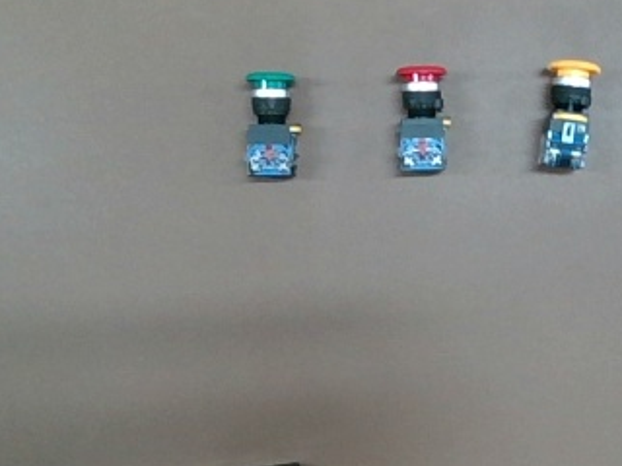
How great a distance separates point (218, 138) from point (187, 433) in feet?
0.798

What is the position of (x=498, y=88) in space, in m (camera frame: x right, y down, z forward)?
(0.145, -0.111, 0.575)

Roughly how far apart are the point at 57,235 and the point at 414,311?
29.7 cm

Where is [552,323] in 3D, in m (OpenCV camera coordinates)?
(0.192, 0.072, 0.577)

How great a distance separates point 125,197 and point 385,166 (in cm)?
21.1

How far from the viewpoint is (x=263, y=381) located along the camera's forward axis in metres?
0.616

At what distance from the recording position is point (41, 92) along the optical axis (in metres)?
0.631

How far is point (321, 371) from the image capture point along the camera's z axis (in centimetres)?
60.8

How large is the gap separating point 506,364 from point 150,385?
29.2cm

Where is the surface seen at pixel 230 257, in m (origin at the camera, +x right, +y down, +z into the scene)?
(-0.063, 0.021, 0.615)

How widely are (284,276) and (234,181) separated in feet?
0.280

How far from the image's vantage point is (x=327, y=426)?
0.609 meters

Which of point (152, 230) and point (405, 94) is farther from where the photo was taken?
point (152, 230)

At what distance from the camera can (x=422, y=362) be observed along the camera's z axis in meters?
0.595

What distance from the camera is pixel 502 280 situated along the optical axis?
1.908 ft

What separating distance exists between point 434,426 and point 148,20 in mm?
393

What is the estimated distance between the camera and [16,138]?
2.089 ft

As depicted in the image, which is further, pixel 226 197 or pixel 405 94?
pixel 226 197

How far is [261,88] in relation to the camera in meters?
0.574

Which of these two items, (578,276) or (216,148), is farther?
(216,148)

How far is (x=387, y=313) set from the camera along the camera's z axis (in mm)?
597
